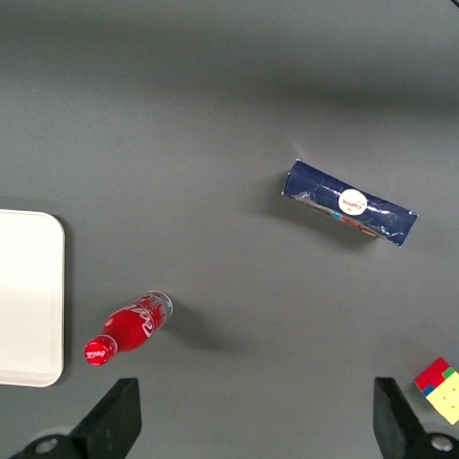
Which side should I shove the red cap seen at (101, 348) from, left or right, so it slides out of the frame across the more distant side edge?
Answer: Left
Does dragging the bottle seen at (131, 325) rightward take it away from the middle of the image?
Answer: No
